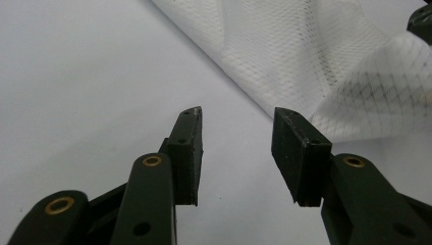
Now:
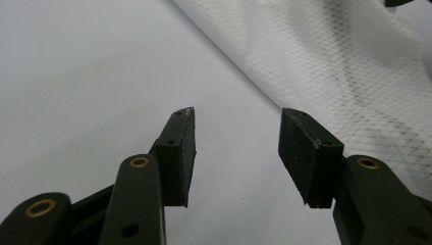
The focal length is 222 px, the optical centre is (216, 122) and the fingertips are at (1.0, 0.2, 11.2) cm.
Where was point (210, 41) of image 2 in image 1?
[186, 37]
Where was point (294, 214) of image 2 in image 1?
[283, 213]
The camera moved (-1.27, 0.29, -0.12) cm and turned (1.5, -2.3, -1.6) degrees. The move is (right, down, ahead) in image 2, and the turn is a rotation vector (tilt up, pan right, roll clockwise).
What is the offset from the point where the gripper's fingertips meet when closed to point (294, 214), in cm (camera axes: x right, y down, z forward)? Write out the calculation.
Same point in image 1: (283, 213)
Lens distortion: small
With the camera's turn undone = (283, 213) rotated by (-1.5, 2.3, 1.6) degrees = (291, 223)
Disparity in y = 223 - 214 = 9 px, too small to triangulate
Depth by eye ≈ 16.3 cm
Right of the camera = (x - centre x) * depth / focal length = (294 - 216) * 16.3 / 222 = 5.7 cm
Down from the camera = (y - centre y) * depth / focal length = (214 - 122) * 16.3 / 222 = 6.8 cm
From the fingertips = (right, down, depth) - fingertips = (5.7, 6.8, 16.3) - (1.0, 0.2, 11.2) = (4.7, 6.6, 5.1) cm
Between the fingers? no
